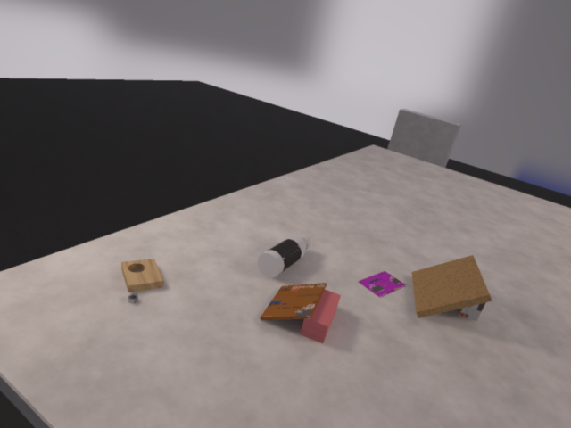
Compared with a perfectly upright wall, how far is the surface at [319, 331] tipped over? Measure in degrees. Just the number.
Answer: 0
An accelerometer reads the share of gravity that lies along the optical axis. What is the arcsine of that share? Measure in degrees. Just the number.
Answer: 24
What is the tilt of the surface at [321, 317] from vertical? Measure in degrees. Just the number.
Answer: 90
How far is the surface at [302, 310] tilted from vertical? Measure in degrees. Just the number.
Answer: 63
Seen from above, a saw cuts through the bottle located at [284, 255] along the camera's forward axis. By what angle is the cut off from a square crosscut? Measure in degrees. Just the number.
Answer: 58
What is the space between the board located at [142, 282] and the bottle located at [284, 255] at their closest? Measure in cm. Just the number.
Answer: 16.5
